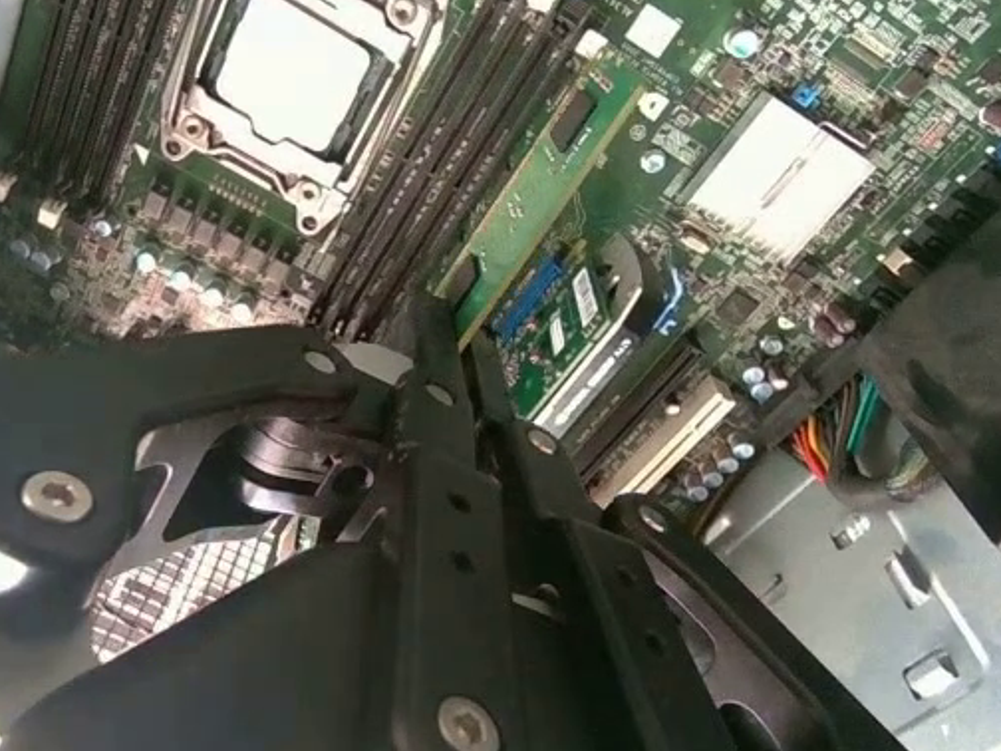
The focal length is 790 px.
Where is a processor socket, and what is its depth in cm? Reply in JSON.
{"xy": [304, 54], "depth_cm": 25.7}
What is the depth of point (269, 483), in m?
0.114
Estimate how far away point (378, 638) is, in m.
0.077
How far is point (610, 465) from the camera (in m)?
0.339
